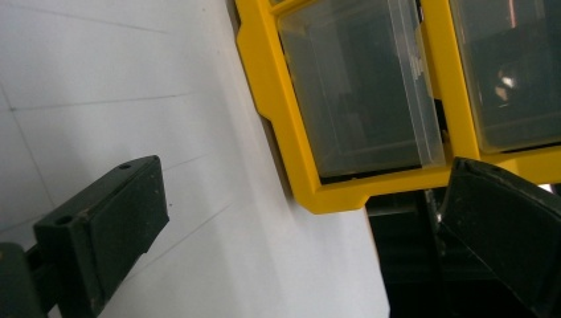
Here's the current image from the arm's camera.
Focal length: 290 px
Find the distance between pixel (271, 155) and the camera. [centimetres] About 20.1 centimetres.
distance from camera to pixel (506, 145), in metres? About 0.151 metres.
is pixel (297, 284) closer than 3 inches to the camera No.
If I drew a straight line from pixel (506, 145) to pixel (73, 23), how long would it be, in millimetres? About 202 millimetres.
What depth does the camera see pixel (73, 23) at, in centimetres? About 9.9 centimetres.
